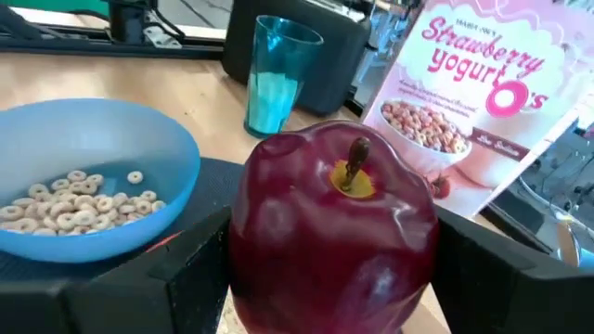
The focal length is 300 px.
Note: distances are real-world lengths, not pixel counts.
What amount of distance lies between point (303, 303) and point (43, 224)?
0.25 metres

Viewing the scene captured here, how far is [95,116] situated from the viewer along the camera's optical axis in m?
0.30

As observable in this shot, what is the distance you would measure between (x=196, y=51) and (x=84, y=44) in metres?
0.20

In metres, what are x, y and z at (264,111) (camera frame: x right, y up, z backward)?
(-0.045, 0.077, -0.432)

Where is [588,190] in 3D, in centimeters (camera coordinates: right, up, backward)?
(257.3, -22.2, -259.9)

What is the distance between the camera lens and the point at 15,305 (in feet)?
0.12

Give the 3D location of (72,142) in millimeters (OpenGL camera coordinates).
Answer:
(-224, 23, -299)

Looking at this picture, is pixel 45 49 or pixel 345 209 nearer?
pixel 345 209

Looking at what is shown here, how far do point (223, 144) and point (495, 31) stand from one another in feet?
1.16

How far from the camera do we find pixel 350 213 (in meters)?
0.07

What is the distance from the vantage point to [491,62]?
33.5 centimetres

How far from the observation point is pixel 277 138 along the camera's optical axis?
0.09 m

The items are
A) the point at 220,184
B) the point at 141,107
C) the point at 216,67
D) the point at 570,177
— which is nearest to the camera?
the point at 141,107

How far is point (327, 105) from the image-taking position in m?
0.55

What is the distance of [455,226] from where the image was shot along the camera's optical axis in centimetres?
7.9

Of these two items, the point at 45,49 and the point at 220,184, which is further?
the point at 45,49

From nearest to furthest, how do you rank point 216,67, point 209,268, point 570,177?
point 209,268 → point 216,67 → point 570,177

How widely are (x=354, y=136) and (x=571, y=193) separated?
11.669ft

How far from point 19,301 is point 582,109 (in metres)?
0.45

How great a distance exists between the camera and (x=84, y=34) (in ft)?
1.74

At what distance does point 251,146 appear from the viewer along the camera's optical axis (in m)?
0.44

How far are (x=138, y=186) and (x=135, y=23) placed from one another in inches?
14.16

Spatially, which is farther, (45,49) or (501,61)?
(45,49)
